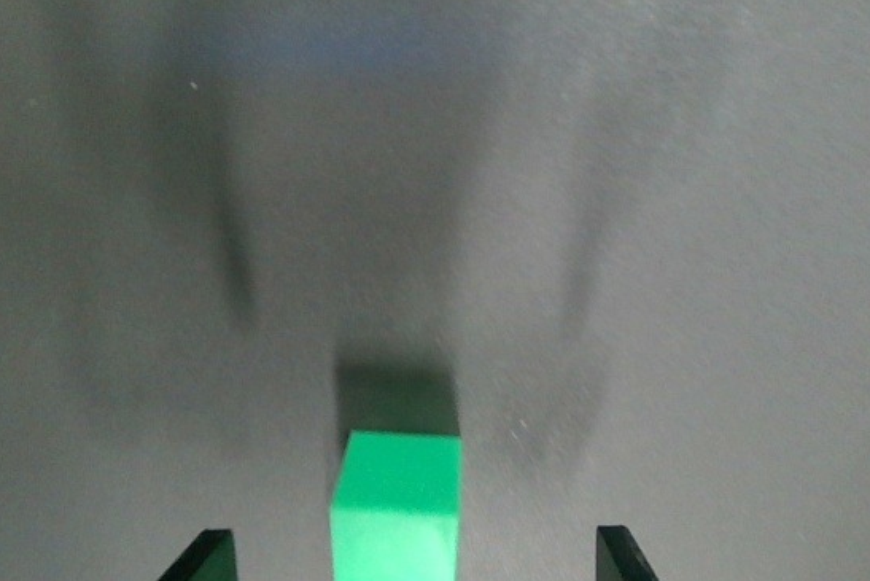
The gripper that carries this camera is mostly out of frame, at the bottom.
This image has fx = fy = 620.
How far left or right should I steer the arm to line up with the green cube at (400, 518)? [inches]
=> 0.2 to the left
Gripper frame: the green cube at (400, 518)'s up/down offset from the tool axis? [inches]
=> 0.5 up
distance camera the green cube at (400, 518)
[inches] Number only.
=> 6.5
